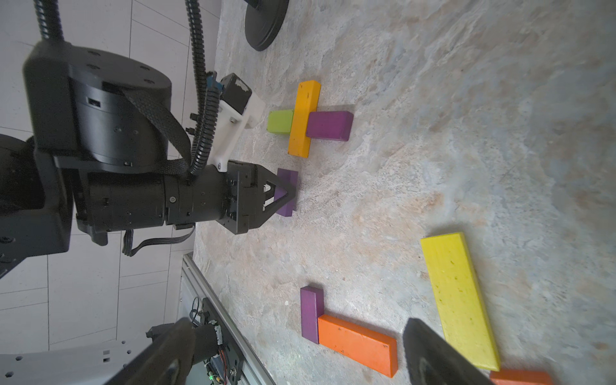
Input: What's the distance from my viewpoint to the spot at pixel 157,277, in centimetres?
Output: approx. 69.1cm
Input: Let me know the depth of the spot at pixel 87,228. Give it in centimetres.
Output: approx. 18.5cm
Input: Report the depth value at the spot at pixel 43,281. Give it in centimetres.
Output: approx. 53.4cm
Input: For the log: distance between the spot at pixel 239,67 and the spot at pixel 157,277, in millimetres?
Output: approx. 632mm
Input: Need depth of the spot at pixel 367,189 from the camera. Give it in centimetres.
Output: approx. 23.9cm
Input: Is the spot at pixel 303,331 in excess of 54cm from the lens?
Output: no
